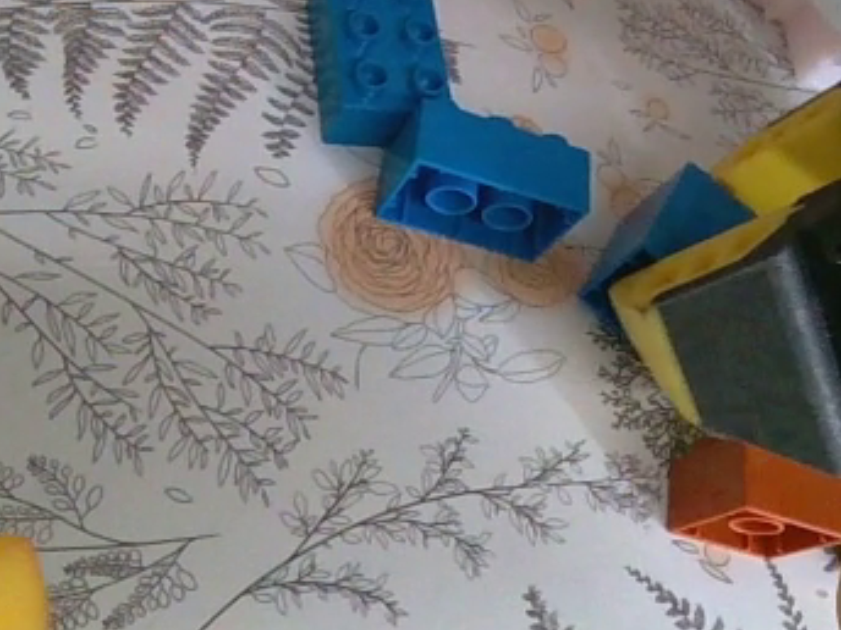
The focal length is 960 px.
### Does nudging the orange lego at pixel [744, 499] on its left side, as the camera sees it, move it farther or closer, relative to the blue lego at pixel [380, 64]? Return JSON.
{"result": "farther"}

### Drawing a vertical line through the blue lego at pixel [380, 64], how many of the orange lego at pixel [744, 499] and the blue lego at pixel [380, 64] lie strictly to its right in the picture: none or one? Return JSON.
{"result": "one"}

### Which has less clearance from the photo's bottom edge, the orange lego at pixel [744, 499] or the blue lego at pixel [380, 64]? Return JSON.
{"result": "the orange lego"}

